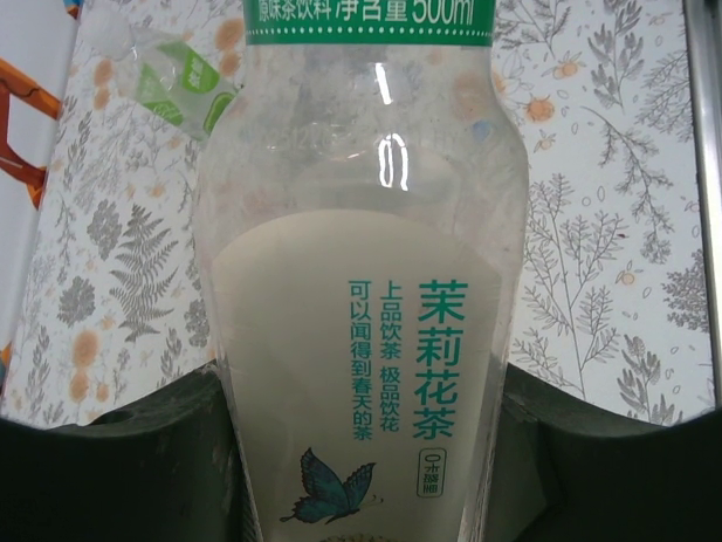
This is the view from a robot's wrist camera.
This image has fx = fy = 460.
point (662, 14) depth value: 13 inches
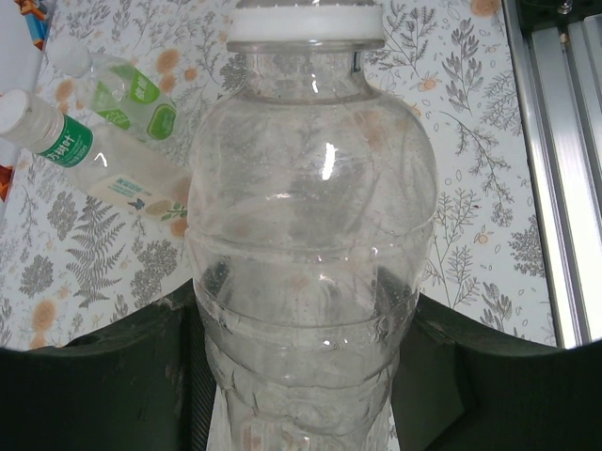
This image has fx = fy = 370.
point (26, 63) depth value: 26 inches
